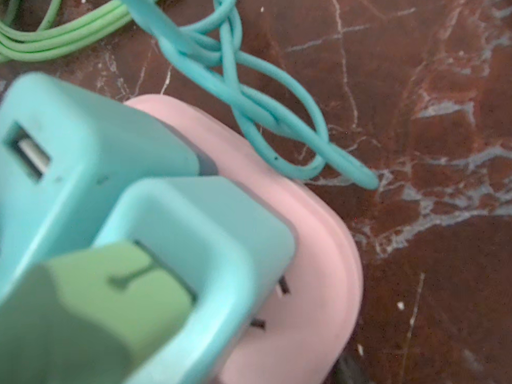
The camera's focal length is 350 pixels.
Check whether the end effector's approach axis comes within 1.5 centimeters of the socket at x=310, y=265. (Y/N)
N.
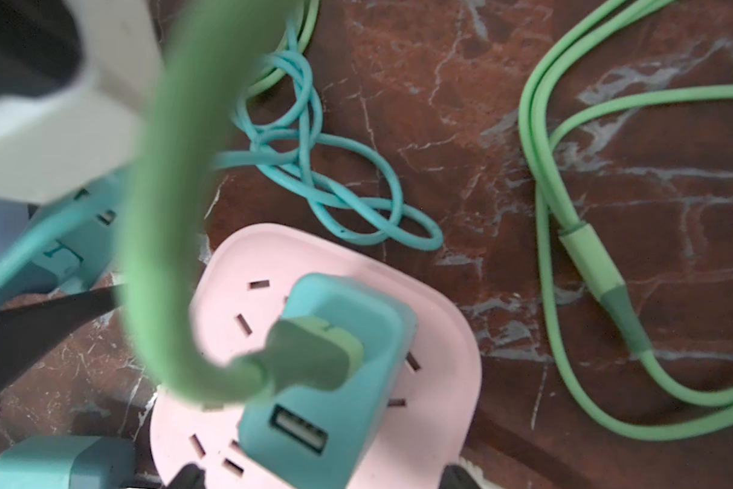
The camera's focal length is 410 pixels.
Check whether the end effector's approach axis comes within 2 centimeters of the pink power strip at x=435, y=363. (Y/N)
N.
